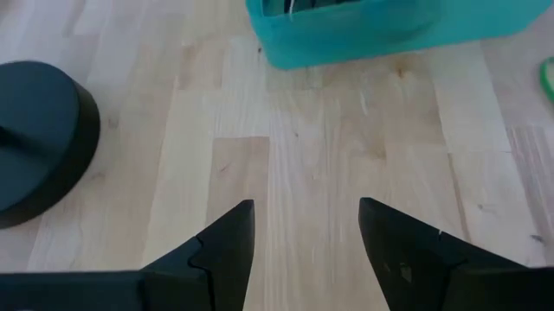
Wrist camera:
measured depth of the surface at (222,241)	2.8 in
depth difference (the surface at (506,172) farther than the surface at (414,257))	5.3 in
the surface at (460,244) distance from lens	2.7 in
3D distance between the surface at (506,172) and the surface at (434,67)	4.0 in
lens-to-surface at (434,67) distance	9.6 in
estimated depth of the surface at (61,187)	8.9 in
